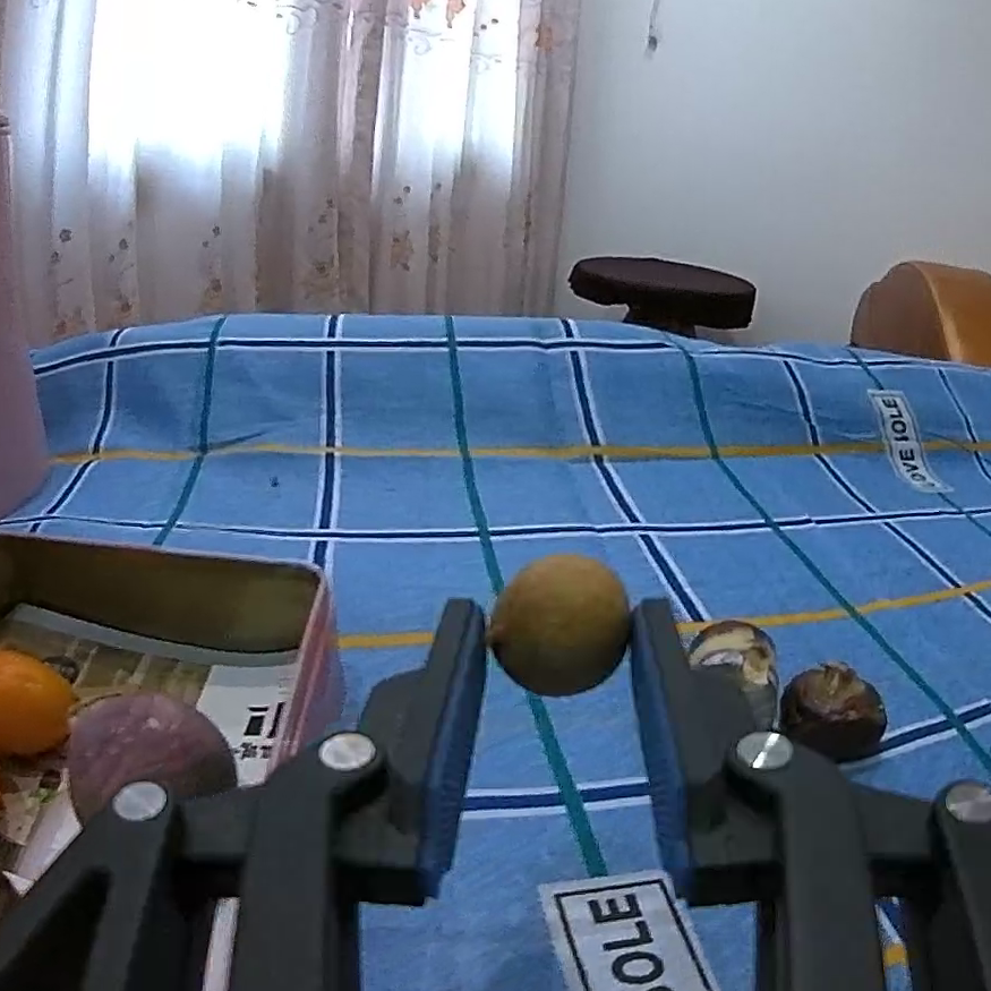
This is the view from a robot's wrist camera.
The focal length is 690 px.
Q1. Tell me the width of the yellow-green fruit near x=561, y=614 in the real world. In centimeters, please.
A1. 2.4 centimeters

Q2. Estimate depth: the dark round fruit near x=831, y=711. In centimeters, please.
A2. 21.0 centimeters

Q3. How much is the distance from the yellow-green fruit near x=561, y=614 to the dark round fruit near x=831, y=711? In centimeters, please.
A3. 14.8 centimeters

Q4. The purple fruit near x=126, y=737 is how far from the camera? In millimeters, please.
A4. 133 millimeters

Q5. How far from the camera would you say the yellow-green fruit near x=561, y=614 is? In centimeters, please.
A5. 11.2 centimeters

